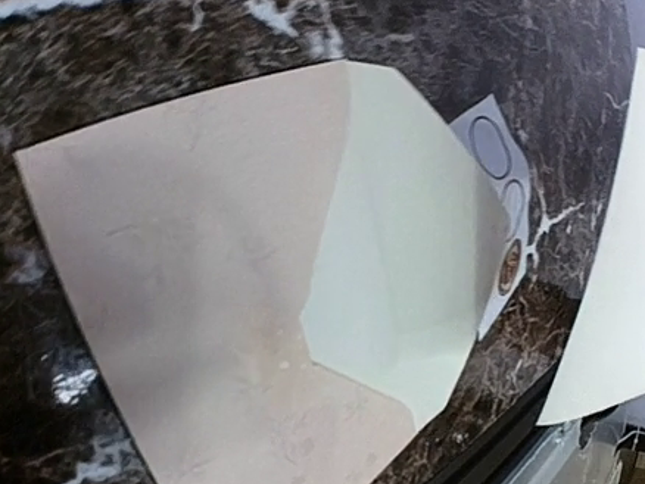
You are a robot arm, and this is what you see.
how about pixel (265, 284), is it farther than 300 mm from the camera No.
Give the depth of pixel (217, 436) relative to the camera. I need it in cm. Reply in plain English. In camera coordinates, pixel (217, 436) has a depth of 13.5 cm.
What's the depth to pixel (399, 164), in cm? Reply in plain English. Pixel (399, 164) is at a depth of 18.9 cm.
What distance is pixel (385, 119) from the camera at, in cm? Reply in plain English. Relative to the camera, pixel (385, 119) sits at a depth of 18.2 cm.
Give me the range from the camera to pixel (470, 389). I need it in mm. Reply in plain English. The estimated depth of pixel (470, 389) from the camera is 250 mm.
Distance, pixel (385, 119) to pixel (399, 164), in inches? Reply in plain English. Measured in 3D, the distance from pixel (385, 119) to pixel (399, 164) is 0.7 in.
